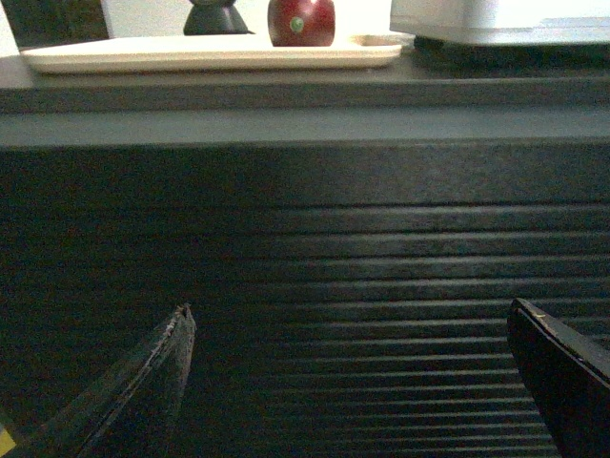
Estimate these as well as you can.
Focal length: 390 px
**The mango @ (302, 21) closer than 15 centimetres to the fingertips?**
No

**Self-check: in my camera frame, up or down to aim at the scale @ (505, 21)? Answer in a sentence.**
That's a move up.

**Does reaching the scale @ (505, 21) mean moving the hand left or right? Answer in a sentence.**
For the scale @ (505, 21), it's right.

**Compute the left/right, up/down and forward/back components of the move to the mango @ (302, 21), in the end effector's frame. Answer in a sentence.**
Move 1.6 centimetres left, 6.2 centimetres up and 34.8 centimetres forward.

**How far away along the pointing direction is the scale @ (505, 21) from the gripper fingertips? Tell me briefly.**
Around 21.4 centimetres to go.

